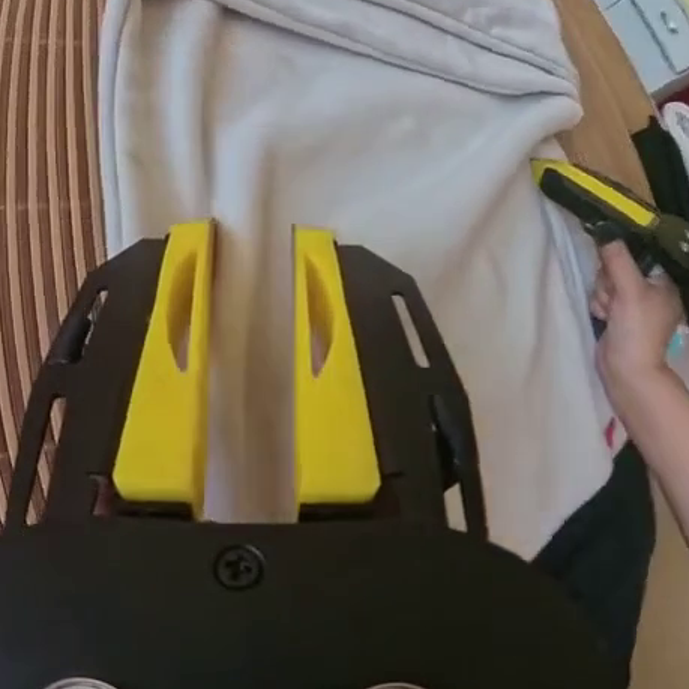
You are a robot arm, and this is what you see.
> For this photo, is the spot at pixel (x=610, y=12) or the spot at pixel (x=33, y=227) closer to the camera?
The spot at pixel (x=33, y=227).
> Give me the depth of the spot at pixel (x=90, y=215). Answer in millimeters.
172 mm.
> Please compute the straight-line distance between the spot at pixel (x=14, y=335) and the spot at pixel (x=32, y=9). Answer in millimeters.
201 mm.
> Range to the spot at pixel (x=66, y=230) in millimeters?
164 mm.
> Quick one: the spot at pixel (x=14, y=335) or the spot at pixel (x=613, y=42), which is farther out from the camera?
The spot at pixel (x=613, y=42).
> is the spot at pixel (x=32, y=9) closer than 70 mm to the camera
No.
